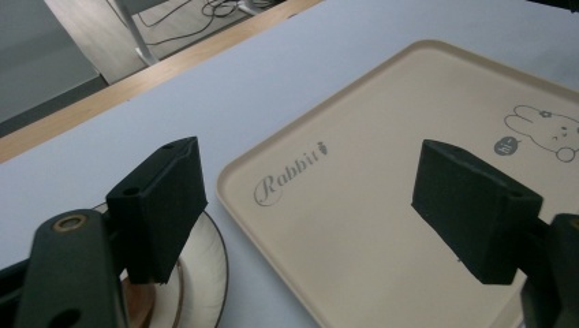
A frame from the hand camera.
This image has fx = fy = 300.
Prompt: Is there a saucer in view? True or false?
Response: True.

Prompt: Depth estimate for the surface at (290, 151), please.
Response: Approximately 33.7 cm.

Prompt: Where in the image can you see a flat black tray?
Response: No flat black tray in this image.

